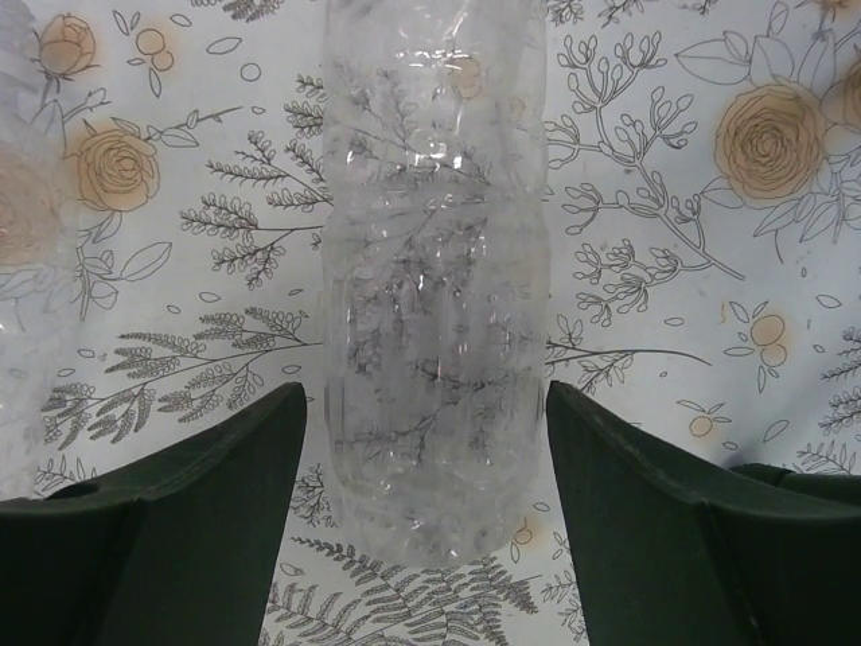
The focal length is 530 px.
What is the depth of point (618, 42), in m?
0.173
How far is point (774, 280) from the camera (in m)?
0.188
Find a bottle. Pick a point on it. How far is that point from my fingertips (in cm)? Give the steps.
Where the fingertips would meet: pixel (426, 397), depth ≈ 14.9 cm
Bottle: pixel (437, 245), depth ≈ 18.1 cm
Ahead = object depth − fingertip depth = 18.1 − 14.9 = 3.2 cm
Right of the fingertips ≈ 0.4 cm
Down from the fingertips ≈ -4.8 cm
Distance = √(ahead² + right² + down²) = √(3.2² + 0.4² + (-4.8)²) = 5.8 cm
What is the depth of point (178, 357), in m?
0.183
